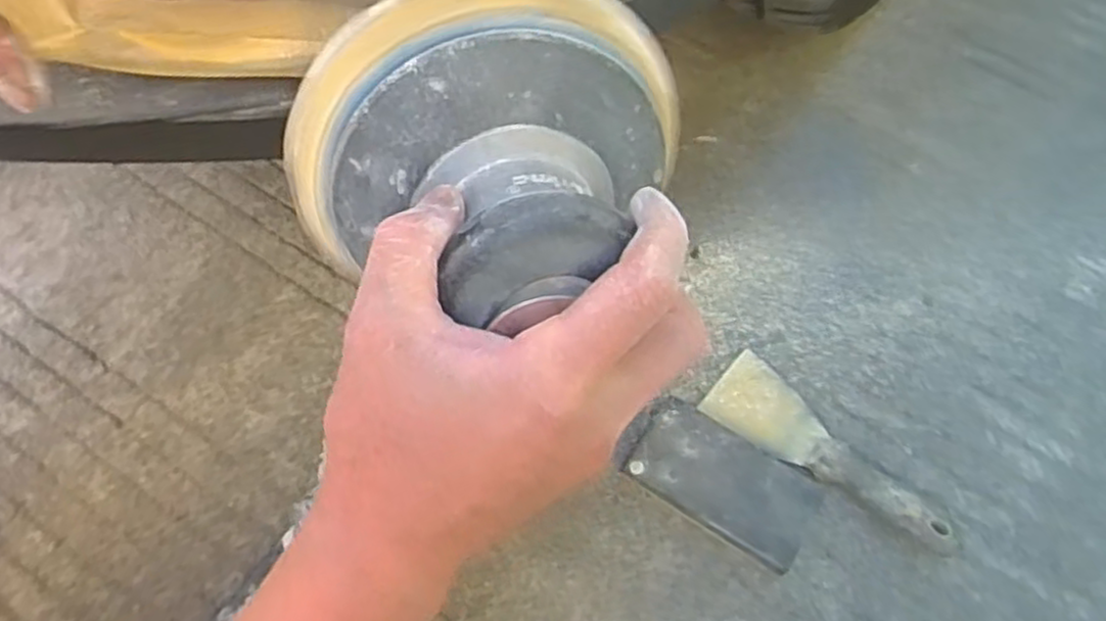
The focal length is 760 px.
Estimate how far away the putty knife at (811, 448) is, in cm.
56.1
